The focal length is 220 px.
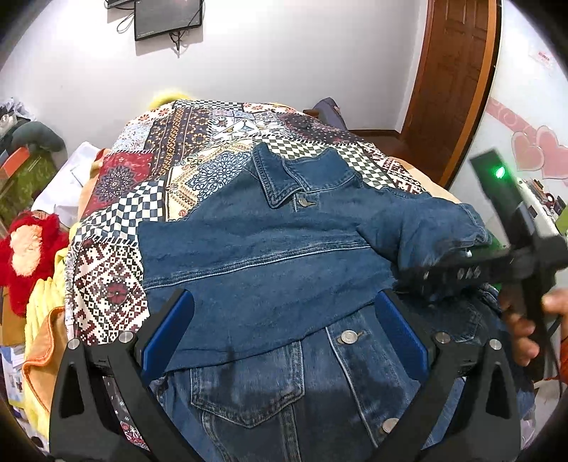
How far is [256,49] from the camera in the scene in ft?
3.459

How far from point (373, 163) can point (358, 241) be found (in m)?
0.265

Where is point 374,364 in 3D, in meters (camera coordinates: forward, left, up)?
(0.156, -0.080, -0.121)

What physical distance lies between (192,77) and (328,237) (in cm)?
138.4

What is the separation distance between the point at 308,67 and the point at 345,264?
1.577 metres

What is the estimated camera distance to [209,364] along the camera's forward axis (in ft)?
0.599

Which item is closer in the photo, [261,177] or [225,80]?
[261,177]

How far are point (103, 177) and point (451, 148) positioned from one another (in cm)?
226.9

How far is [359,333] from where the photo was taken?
194 mm

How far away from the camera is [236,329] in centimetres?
20.7

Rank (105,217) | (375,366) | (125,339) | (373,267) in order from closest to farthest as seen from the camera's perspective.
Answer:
1. (125,339)
2. (375,366)
3. (373,267)
4. (105,217)

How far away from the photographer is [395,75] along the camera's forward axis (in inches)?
58.85

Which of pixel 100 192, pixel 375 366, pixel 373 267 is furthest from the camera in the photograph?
pixel 100 192

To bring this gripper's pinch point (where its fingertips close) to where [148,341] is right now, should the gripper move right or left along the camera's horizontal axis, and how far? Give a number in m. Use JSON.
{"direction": "left", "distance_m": 0.052}

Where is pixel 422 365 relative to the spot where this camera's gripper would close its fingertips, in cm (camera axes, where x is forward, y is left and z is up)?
(-7.6, -4.9, -1.4)

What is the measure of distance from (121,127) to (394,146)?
231.2cm

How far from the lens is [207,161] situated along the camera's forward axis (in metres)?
0.388

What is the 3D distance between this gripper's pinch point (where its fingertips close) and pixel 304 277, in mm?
123

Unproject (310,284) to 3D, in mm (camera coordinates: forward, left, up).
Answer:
(243, -29, -64)

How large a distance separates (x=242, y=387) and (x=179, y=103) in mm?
768

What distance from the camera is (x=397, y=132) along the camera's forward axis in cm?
200.5

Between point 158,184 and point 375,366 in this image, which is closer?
point 375,366

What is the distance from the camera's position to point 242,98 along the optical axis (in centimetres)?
129.5

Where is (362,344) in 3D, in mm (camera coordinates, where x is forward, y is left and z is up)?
(179, -74, -111)

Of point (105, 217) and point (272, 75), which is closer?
point (105, 217)

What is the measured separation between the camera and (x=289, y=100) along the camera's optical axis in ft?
4.699

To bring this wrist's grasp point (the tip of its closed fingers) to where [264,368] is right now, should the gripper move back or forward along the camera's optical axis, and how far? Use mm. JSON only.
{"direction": "forward", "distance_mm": 50}
